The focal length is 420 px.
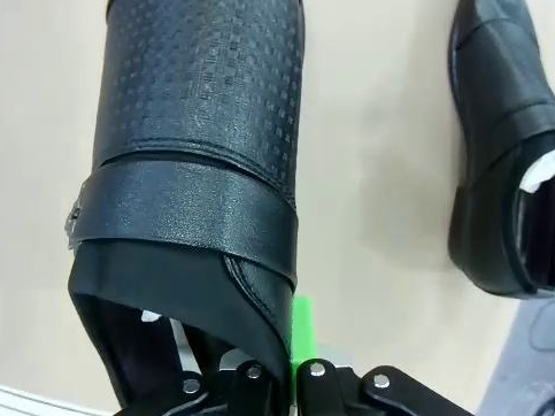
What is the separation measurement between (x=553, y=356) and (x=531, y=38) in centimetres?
176.2

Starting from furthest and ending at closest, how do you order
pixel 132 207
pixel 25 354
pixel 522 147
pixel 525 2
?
pixel 25 354, pixel 525 2, pixel 522 147, pixel 132 207

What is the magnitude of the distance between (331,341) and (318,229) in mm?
101

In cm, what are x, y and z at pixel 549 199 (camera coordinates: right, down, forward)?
(20.3, -0.6, 26.6)

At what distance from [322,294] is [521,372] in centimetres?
163.5

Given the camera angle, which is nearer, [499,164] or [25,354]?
[499,164]

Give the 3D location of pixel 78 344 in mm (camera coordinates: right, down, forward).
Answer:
(-171, 117, 319)

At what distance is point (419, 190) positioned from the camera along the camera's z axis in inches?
12.86

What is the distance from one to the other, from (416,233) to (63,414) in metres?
0.475

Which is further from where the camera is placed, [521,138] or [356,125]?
[356,125]

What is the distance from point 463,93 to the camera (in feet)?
0.971

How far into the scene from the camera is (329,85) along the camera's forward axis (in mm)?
303

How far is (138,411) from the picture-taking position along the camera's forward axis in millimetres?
86

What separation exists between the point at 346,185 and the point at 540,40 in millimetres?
238

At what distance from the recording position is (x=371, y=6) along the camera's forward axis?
0.295 m

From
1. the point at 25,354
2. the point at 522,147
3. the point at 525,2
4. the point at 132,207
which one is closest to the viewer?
the point at 132,207

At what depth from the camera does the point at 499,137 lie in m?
0.256

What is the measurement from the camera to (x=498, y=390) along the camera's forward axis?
146.7 centimetres

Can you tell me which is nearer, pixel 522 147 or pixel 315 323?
pixel 522 147

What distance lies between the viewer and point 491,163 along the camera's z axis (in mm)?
263

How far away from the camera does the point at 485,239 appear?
0.889 feet

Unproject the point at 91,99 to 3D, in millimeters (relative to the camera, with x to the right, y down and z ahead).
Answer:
(-140, -81, 285)

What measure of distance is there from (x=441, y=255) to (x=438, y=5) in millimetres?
213
